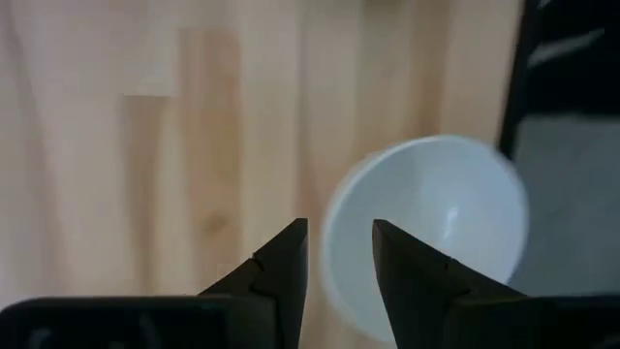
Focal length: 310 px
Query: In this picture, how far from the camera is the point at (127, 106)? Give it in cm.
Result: Roughly 22.1 cm.
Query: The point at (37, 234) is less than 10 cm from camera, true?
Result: Nope.
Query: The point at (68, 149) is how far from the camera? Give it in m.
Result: Roughly 0.219 m.
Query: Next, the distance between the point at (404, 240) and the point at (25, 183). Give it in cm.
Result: Roughly 26.4 cm.
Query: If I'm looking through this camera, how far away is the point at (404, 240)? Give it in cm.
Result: Roughly 8.5 cm.
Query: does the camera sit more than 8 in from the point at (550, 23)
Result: Yep.
